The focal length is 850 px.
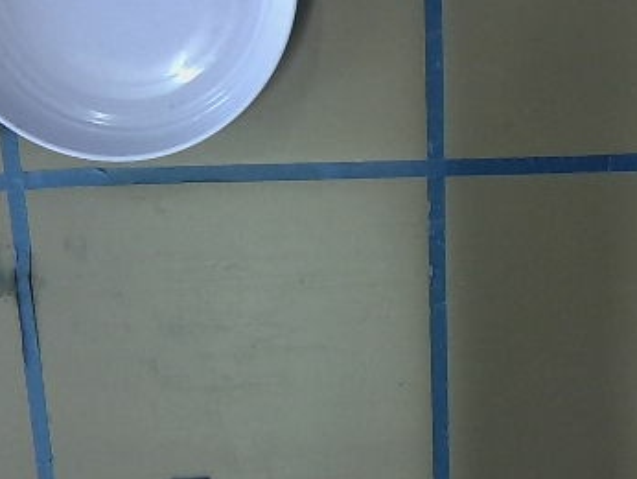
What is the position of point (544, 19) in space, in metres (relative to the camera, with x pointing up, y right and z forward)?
(0.119, 0.122, 0.446)

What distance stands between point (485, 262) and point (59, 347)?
254mm

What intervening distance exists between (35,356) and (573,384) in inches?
12.49

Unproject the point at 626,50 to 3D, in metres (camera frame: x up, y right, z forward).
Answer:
(0.103, 0.168, 0.446)

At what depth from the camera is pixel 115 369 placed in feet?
1.719

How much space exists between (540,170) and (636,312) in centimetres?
10.1

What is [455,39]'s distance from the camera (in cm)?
45.5

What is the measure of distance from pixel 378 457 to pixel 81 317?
0.634 feet

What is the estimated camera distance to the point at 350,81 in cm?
46.7

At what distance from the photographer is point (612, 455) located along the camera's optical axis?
1.654 ft

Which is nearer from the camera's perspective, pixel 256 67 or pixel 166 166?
pixel 256 67

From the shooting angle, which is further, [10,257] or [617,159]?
[10,257]

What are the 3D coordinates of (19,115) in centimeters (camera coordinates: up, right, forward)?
(6.7, -15.9, 47.0)

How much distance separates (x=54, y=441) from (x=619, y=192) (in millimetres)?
365

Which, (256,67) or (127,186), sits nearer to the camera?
(256,67)

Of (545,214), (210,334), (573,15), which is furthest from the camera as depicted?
(210,334)

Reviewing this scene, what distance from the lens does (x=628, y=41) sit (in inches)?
17.49

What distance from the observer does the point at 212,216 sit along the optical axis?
0.494 meters

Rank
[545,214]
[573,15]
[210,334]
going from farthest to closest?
1. [210,334]
2. [545,214]
3. [573,15]

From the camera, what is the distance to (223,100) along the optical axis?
1.514 feet

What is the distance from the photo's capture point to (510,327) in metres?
0.491

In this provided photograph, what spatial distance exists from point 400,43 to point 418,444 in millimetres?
237

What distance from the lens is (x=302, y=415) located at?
519 millimetres
